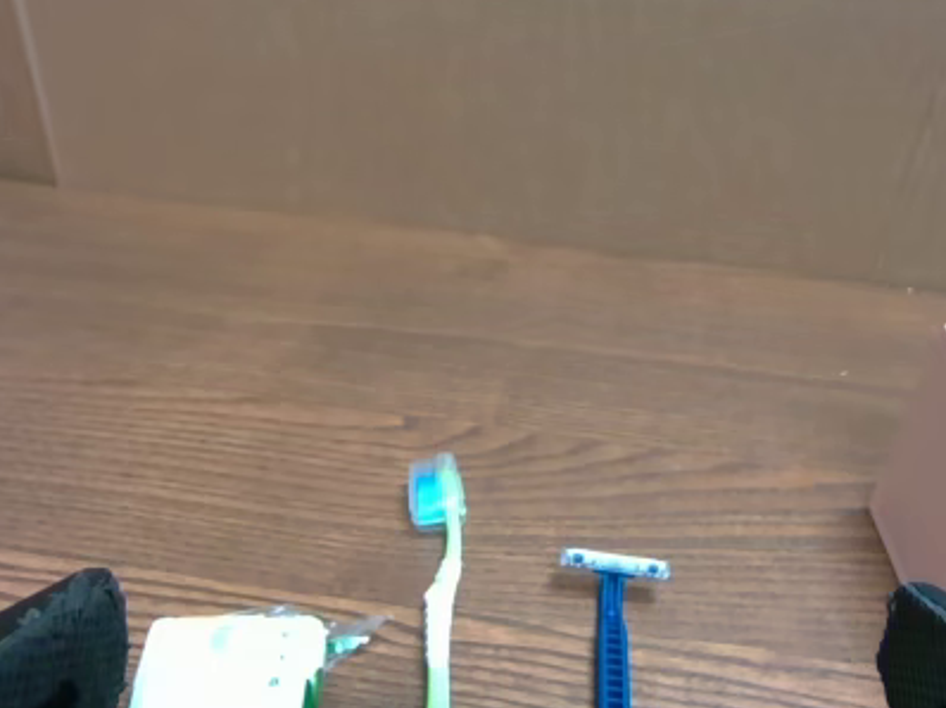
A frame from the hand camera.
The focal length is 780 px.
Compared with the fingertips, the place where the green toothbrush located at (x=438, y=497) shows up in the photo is higher.
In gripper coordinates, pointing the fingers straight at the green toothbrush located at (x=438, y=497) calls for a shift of 3 centimeters to the left and 14 centimeters down.
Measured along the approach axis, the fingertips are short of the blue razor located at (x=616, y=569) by 17 centimeters.
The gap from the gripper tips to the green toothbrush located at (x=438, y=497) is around 25 centimeters.
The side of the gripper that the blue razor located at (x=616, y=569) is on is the right.
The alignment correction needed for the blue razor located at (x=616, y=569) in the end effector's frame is 4 centimeters to the right and 15 centimeters down.
